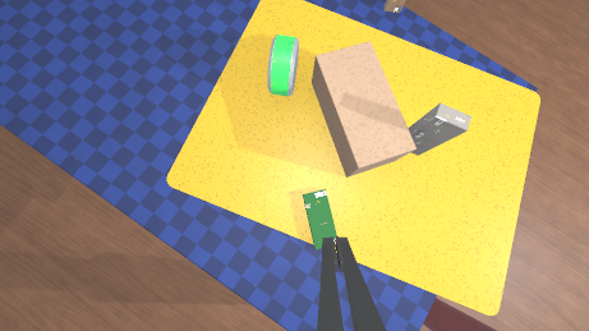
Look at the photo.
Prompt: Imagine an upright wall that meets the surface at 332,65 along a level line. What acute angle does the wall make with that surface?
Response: About 90°.

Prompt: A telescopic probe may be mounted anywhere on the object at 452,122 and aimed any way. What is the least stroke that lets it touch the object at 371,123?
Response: About 1.0 cm.

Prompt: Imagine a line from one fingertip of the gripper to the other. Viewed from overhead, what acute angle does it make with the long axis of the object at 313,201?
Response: About 78°.

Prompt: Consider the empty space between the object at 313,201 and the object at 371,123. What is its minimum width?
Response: About 3.8 cm.

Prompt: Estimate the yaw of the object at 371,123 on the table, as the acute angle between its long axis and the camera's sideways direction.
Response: About 72°.

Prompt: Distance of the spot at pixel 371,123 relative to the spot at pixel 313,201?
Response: About 13.8 cm.

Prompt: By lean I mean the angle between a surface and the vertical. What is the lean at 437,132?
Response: About 0°.

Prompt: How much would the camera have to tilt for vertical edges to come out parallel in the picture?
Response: About 79°.

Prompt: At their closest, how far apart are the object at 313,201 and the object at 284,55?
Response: About 14.6 cm.

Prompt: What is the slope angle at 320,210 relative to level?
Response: About 0°.

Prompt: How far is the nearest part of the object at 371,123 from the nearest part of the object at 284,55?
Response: About 2.6 cm.

